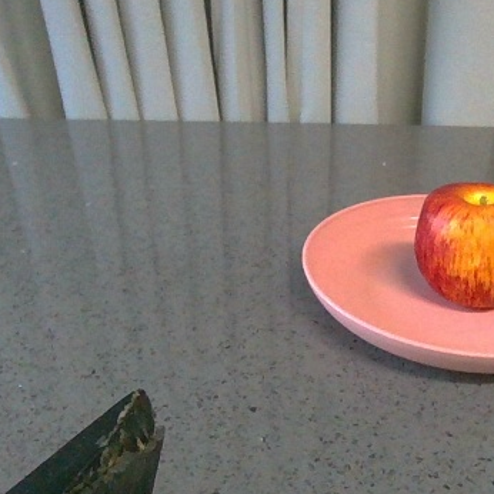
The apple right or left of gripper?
right
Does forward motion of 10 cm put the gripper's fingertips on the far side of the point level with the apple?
No.
